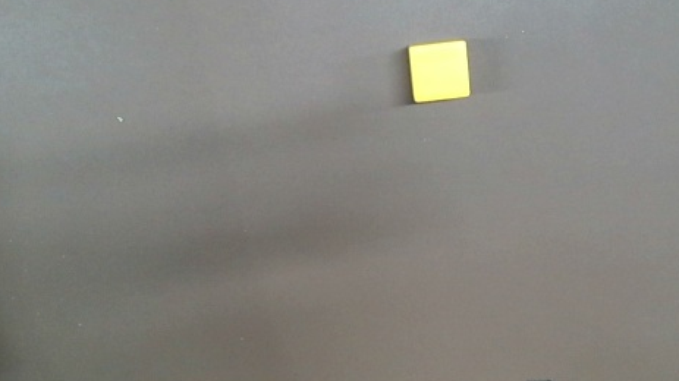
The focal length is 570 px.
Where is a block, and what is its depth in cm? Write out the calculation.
Location: (440, 76)
Edge pixels: (410, 74), (468, 68)
Apparent span = √((468 − 410)² + (74 − 68)²) = 58 px
Actual span ≈ 5.2 cm
Distance from the camera = focal length × actual span / apparent span = 570 × 5.2 / 58 = 51.1 cm
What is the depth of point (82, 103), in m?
0.556
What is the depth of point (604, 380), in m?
0.636
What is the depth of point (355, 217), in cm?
58.6
